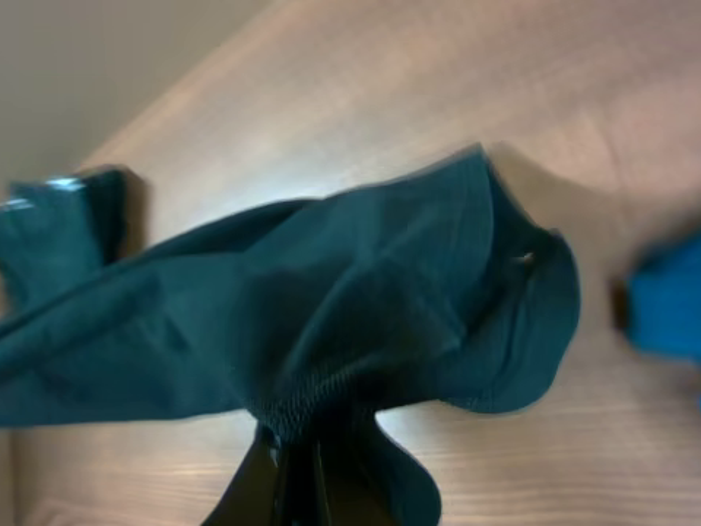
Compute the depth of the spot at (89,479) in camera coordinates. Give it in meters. 0.72 meters
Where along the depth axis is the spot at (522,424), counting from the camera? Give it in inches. 15 inches
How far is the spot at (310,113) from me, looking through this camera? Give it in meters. 0.52 meters
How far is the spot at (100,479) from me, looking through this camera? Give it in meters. 0.70 meters
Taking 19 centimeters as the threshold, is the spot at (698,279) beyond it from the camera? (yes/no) yes
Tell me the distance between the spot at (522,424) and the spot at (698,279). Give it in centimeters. 16 centimeters
